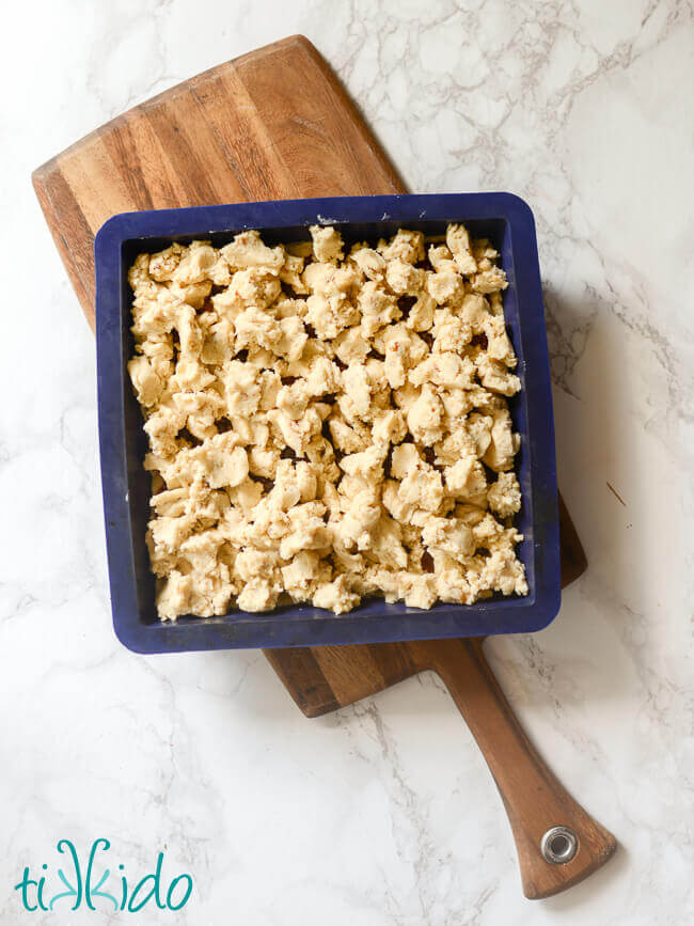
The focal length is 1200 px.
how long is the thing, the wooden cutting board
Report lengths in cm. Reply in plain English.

About 50.7 cm.

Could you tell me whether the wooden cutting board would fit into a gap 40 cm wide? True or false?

True

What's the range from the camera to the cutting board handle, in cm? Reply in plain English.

Approximately 71.0 cm.

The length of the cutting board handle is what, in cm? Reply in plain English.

I'd guess 16.2 cm.

